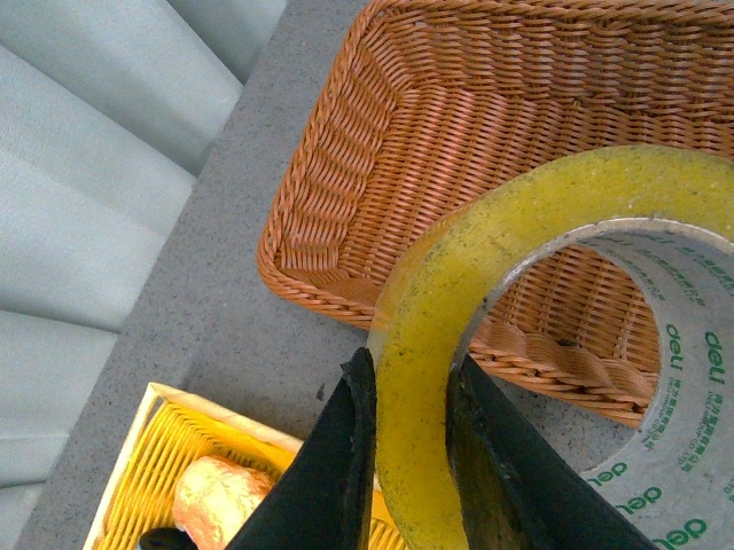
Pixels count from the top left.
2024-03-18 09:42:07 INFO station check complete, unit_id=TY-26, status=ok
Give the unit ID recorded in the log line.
The unit ID is TY-26.
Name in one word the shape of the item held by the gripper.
Ring
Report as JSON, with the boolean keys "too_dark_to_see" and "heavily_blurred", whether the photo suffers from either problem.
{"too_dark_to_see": false, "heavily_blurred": false}
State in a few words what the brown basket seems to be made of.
Woven wicker or rattan-like strands
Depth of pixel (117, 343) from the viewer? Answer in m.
0.416
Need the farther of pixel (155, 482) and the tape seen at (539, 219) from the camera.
pixel (155, 482)
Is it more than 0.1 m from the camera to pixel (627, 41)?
Yes
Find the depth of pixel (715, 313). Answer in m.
0.117
